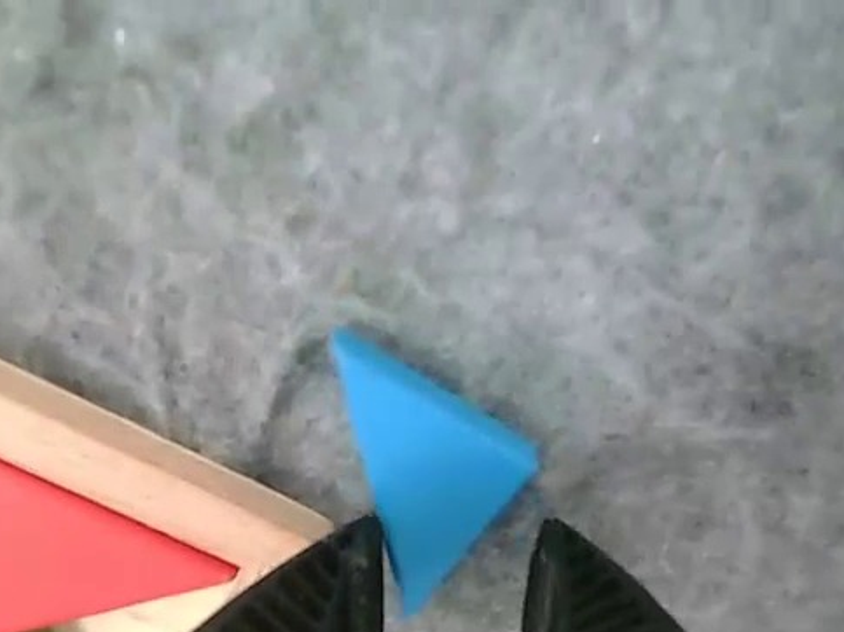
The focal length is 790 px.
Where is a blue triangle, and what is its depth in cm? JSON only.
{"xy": [444, 463], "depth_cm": 12.0}
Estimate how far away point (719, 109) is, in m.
0.110
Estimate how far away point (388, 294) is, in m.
0.118
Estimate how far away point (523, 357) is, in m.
0.123
